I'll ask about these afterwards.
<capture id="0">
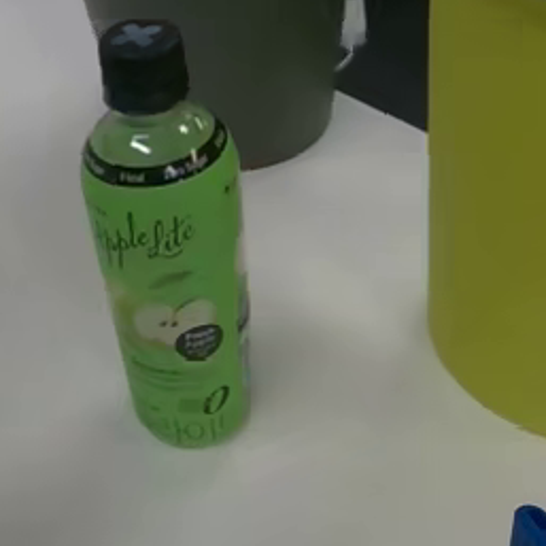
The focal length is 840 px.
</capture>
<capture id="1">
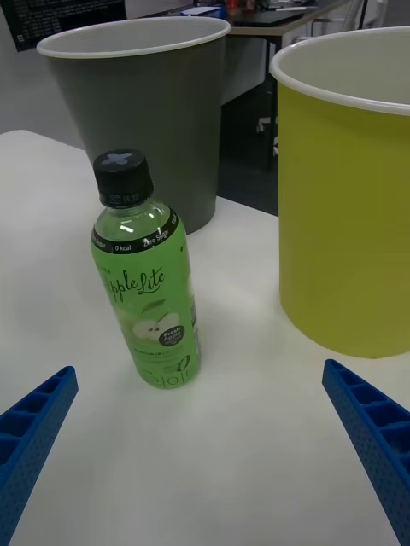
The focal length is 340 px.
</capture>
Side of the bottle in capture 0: left.
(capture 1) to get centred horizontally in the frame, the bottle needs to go right.
